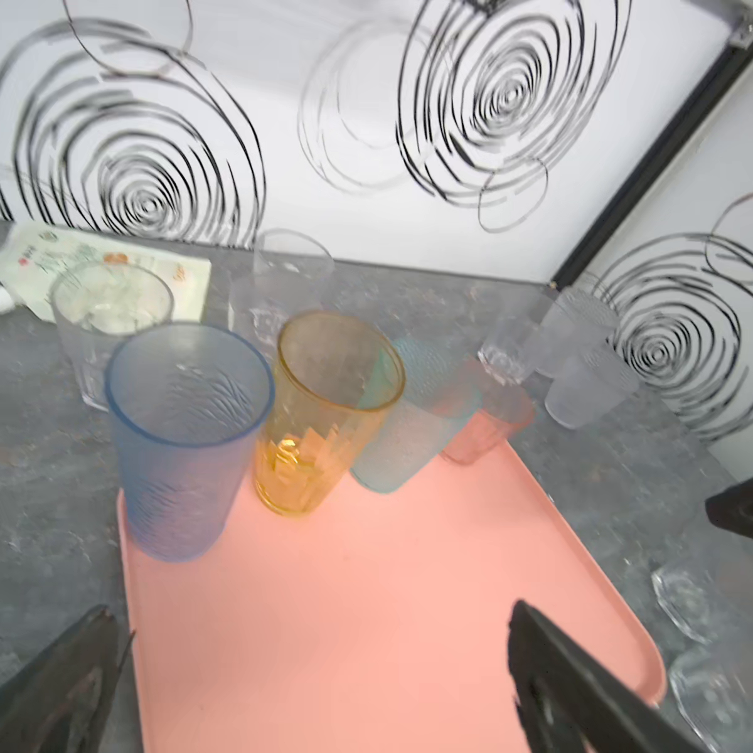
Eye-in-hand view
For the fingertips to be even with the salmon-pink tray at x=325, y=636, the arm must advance 12.3 cm.
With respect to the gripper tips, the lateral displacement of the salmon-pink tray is 0.9 cm right.
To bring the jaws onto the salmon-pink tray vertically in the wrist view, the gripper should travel 18.5 cm down.
